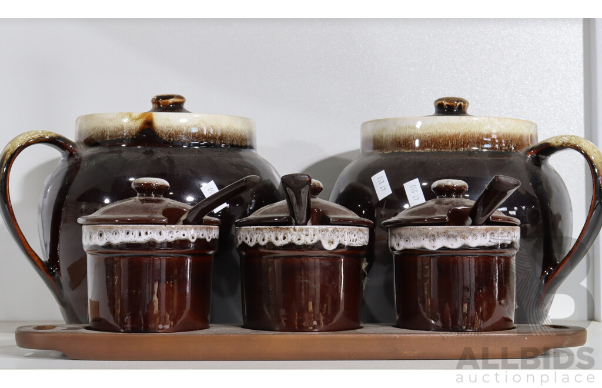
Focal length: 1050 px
Looking at the picture, what's the actual width of the stoneware pottery @ (302,261) (inches)? -> 3.4
What would the wooden tray @ (297,341) measure tip to tip (inches)? -> 15.3
What length does the jam pot lid @ (144,207) have (inches)? -> 3.9
What is the distance between the camera and the wooden tray @ (297,341) (inches)? -> 28.3
